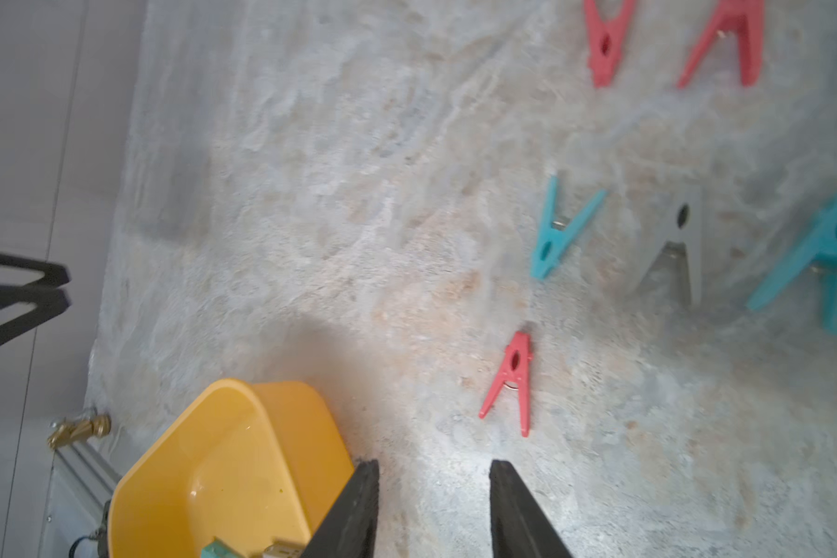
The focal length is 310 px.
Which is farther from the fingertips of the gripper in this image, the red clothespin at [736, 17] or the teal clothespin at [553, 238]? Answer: The red clothespin.
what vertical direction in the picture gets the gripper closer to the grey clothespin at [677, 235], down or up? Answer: Up.
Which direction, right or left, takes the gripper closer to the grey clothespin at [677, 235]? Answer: Right.
